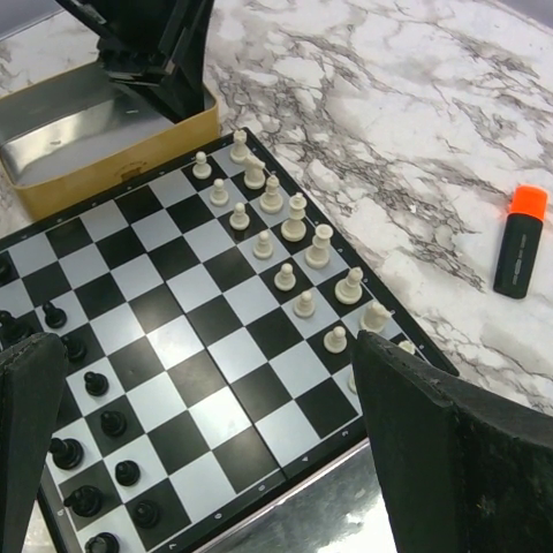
Query: How far is the board seen at column 236, row 402 in front of your fingers, counting only the direction they point? [cm] Round it. Write numbers in words.
Result: seven centimetres
Query: What's the lateral misalignment of the orange-capped black marker relative to the jaws? [cm] Round it. Write numbers in words.
Result: twenty-six centimetres to the right
Query: The board seen at column 236, row 402 - right of the hand or not?
Result: yep
Query: Are my finger tips less than 10 centimetres off from the black pawn seen at column 128, row 469?
Result: nope
